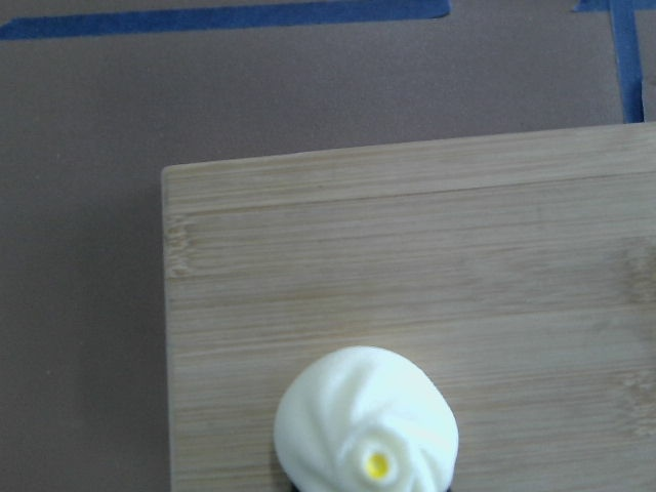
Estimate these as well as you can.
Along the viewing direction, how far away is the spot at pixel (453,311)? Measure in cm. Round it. 16 centimetres.
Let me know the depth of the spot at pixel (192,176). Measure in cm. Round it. 17 centimetres.
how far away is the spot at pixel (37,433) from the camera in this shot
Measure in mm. 176 millimetres.
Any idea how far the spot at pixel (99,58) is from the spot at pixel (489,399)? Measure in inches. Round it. 8 inches.
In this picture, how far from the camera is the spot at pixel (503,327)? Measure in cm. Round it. 16 centimetres.
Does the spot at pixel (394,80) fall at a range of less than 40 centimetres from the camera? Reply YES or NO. YES.
